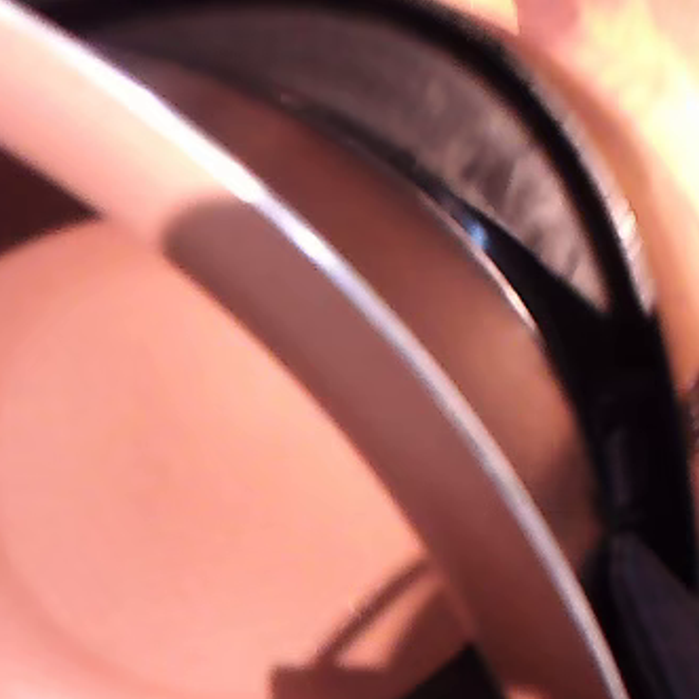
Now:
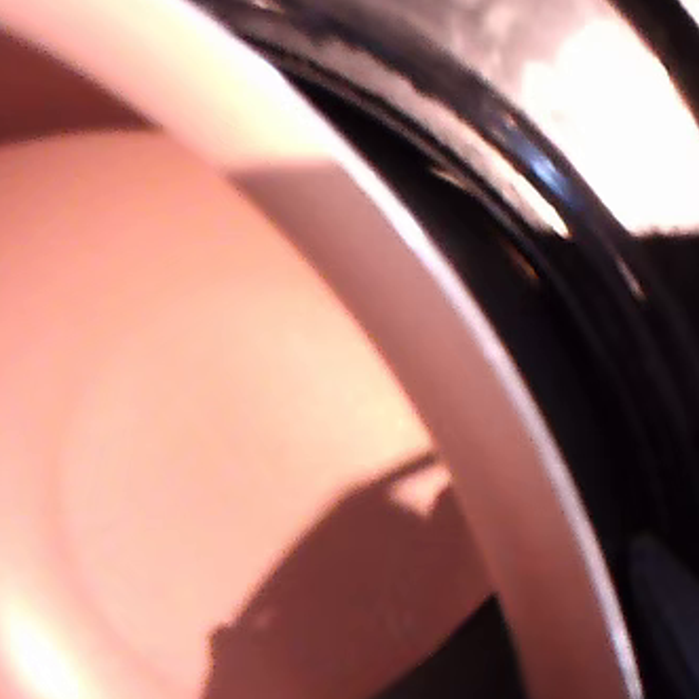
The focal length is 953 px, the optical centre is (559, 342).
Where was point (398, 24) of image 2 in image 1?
[382, 136]
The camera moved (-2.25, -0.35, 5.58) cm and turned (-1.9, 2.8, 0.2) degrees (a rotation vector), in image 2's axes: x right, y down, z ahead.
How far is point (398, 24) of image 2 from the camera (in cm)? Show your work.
In image 1: (382, 136)
Lens distortion: small
With the camera's turn undone = (382, 136) rotated by (1.9, -2.8, -0.2) degrees = (331, 101)
Disparity in y = 101 - 24 = 77 px
Pixels from centre = 101 - 342 = -241 px
Depth = (focal length · move down - pixels from centre · move ahead) / disparity = (953 · (-0.35) - (-241) · 5.58) / 77 = (-333.55 - (-1344.78)) / 77 = 1011.23 / 77 = 13.1 cm
